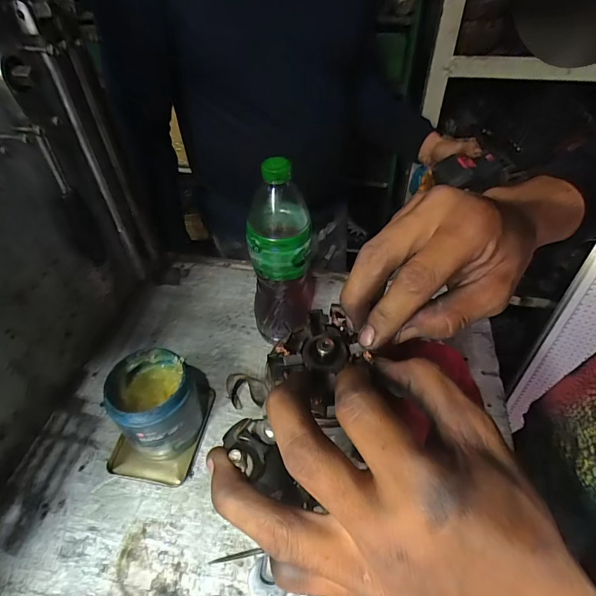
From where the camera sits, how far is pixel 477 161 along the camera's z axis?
25.46 inches

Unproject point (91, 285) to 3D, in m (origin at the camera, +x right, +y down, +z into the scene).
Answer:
(-0.297, -0.017, 0.546)

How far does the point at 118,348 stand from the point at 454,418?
0.525 meters

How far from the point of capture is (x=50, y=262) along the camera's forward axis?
18.14 inches

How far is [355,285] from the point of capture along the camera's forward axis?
217 millimetres

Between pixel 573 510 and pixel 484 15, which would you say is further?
pixel 484 15

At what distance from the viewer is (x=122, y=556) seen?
1.275 ft

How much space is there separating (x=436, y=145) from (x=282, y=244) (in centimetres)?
47.1

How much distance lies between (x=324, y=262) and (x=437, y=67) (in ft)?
1.563

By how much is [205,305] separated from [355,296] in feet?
1.447

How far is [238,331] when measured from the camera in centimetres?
58.4

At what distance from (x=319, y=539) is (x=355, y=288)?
4.88 inches

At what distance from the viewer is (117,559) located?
38.7cm

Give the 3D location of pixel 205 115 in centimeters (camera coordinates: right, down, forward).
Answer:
(-18.1, -35.8, 74.2)

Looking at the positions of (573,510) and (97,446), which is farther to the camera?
(97,446)

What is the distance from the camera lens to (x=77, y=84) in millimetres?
434

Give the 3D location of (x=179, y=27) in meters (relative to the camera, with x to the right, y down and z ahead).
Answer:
(-0.173, -0.395, 0.553)

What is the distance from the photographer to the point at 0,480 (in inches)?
17.59

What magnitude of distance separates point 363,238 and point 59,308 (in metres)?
1.175

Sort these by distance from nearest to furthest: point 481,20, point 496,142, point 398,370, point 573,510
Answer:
point 398,370 < point 573,510 < point 481,20 < point 496,142

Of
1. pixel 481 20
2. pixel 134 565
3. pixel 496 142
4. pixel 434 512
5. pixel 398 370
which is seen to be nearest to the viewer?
pixel 434 512

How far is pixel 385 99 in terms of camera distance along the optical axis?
2.497 feet

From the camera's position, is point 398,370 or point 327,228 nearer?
point 398,370
